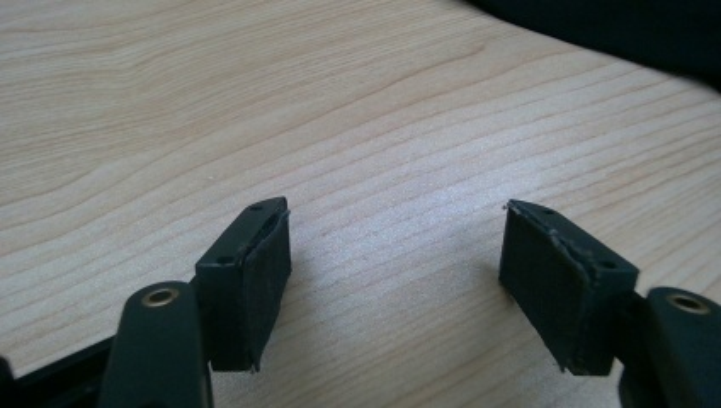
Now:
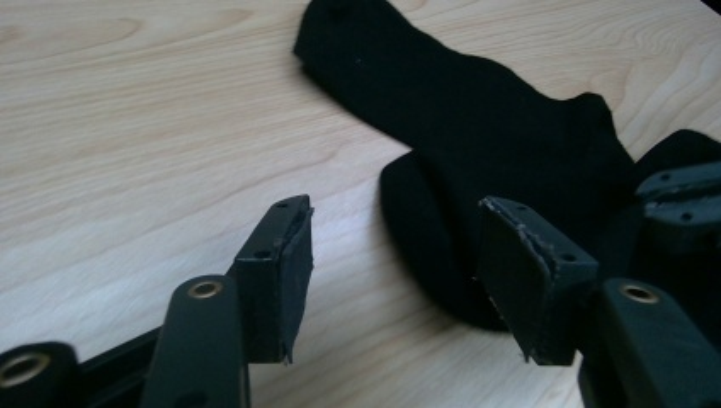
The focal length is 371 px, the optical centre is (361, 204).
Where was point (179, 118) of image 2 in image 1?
[343, 30]
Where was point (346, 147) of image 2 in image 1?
[493, 41]
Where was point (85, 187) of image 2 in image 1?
[281, 82]
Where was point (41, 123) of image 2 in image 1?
[244, 41]
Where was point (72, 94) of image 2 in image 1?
[261, 20]
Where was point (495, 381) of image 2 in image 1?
[685, 238]
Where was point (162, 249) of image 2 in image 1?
[345, 122]
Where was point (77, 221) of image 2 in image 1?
[279, 105]
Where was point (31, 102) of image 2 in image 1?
[235, 29]
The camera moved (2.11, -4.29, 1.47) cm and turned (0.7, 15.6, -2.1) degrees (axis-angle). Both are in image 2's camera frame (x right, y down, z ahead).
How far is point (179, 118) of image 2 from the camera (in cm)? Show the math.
Match in image 1: (343, 30)
Lens distortion: small
With the camera's turn undone = (343, 30) rotated by (-0.7, -15.6, 2.1) degrees = (245, 25)
Disparity in y = 25 - 118 = -93 px
Pixels from centre = 25 - 204 = -179 px
Depth = (focal length * move down - pixels from centre * move ahead) / disparity = (371 * (-4.29) - (-179) * 1.47) / (-93) = (-1591.59 - (-263.13)) / (-93) = -1328.46 / (-93) = 14.3 cm
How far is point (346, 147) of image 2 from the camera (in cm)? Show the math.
Match in image 1: (493, 41)
Lens distortion: small
With the camera's turn undone = (493, 41) rotated by (-0.7, -15.6, 2.1) degrees = (392, 58)
Disparity in y = 58 - 147 = -89 px
Pixels from centre = 58 - 204 = -146 px
Depth = (focal length * move down - pixels from centre * move ahead) / disparity = (371 * (-4.29) - (-146) * 1.47) / (-89) = (-1591.59 - (-214.62)) / (-89) = -1376.97 / (-89) = 15.5 cm
